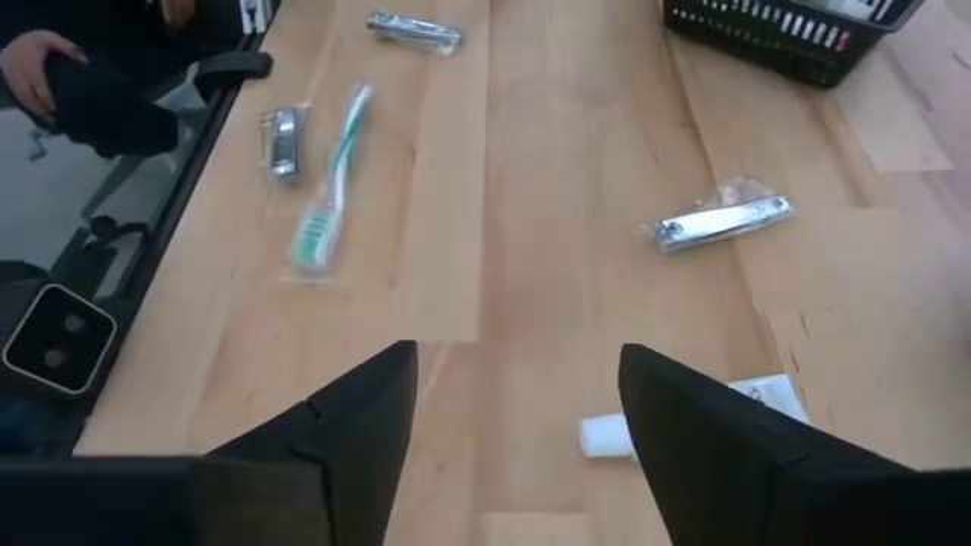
1. Would a gripper nudging the black basket at 804,40 straight to the image's closest side edge push it right or left?
Right
2. In a 1x2 grid whose cells are indexed by decreasing x, which cell contains the black basket at 804,40, column 0 or column 1?
Column 0
